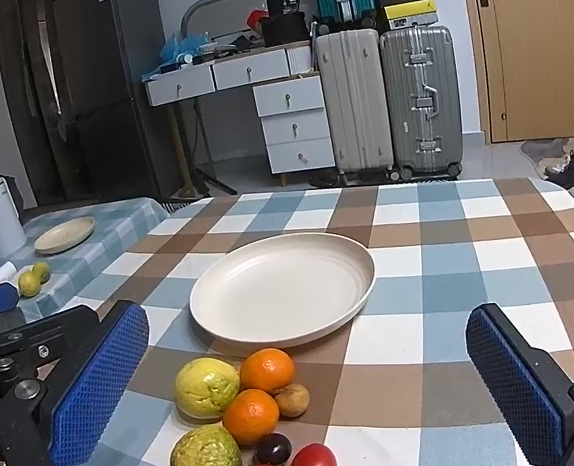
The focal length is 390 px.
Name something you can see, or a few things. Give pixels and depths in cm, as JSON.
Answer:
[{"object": "bumpy yellow guava", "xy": [205, 463], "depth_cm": 20.1}, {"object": "dark plum", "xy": [273, 449], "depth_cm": 22.5}]

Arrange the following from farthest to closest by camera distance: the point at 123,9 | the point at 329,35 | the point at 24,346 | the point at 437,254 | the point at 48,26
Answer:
the point at 48,26 > the point at 123,9 > the point at 329,35 > the point at 437,254 > the point at 24,346

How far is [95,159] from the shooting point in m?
2.303

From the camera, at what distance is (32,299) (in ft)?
2.286

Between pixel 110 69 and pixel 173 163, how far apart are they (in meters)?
0.725

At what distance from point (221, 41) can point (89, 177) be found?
1288mm

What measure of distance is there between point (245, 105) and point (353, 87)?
2.870 ft

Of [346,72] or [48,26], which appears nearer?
[346,72]

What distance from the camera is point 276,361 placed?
0.929 feet

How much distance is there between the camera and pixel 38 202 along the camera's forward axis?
8.929ft

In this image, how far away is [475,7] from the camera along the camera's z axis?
1.802 m

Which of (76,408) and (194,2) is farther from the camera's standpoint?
(194,2)

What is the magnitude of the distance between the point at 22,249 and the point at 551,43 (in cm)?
283.6

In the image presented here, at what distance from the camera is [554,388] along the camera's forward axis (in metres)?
0.066

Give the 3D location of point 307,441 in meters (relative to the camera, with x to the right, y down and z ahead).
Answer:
(0.013, 0.150, 0.249)

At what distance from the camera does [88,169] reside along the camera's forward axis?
241.9 centimetres

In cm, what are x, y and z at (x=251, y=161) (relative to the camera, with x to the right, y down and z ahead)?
(-23.6, -46.8, 253.8)

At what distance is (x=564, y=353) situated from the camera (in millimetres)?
246
